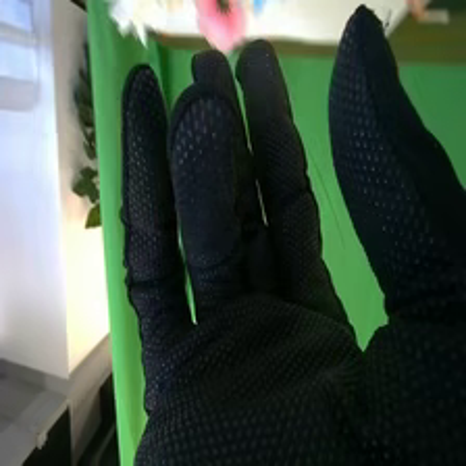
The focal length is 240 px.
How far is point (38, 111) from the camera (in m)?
2.492
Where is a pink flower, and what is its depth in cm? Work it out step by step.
Location: (221, 23)
Opposite edges: (200, 26), (244, 26)
Apparent size = 244 - 200 = 44 px
Physical size ~ 4.2 cm
Depth = focal length * physical size / apparent size = 240 * 4.2 / 44 = 22.9 cm
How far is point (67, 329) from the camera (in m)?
2.777
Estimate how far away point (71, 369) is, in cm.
285.4
